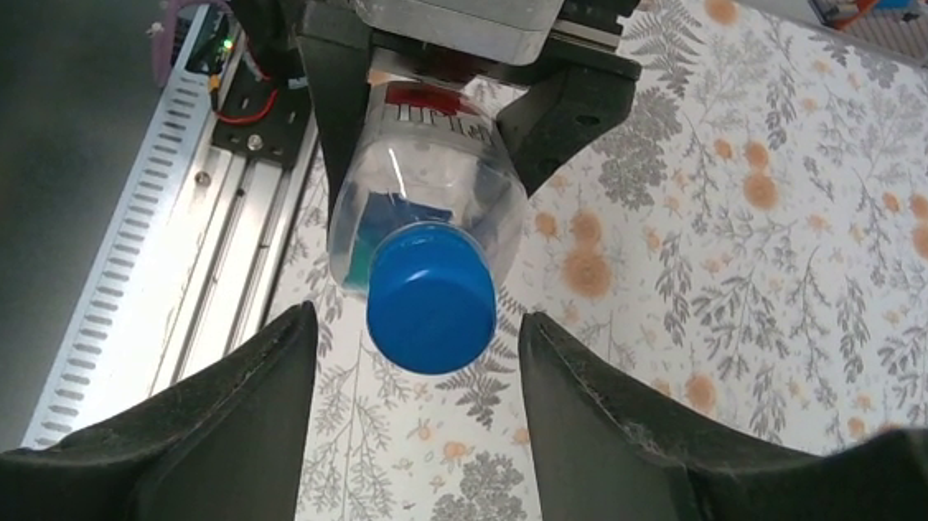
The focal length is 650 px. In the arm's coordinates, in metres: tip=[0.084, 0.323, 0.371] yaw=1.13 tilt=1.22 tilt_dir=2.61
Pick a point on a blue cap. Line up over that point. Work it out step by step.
Blue cap: at (431, 297)
Spot straight below the gripper: (417, 324)
Offset right in the image ≈ 0.002 m
Offset up in the image ≈ 0.004 m
Image right, in the arm's axes = (cos(yaw), sin(yaw)) = (cos(1.13), sin(1.13)) = (0.427, 0.904)
Image up, in the arm's axes = (-sin(yaw), cos(yaw)) = (-0.904, 0.427)
Move = offset right × image right + offset up × image up = 0.002 × (0.427, 0.904) + 0.004 × (-0.904, 0.427) = (-0.003, 0.004) m
New position = tip + move = (0.084, 0.323) + (-0.003, 0.004) = (0.081, 0.327) m
Length of the move = √((-0.003)² + 0.004²) = 0.005 m
Lined up already (within 0.02 m)? 0.005 < 0.02, so yes
